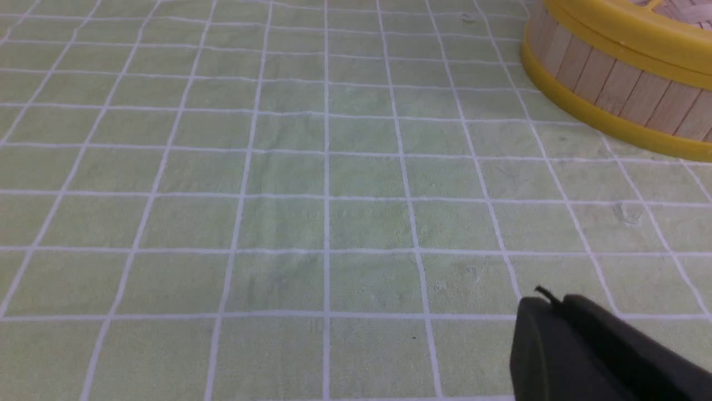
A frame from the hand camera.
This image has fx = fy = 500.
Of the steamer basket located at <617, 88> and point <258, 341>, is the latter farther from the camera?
No
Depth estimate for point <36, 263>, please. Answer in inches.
Around 9.6 in
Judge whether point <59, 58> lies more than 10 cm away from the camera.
Yes
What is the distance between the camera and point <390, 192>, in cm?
Around 30.0 cm
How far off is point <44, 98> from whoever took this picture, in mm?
Around 332 mm
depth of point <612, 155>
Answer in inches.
Around 13.6 in
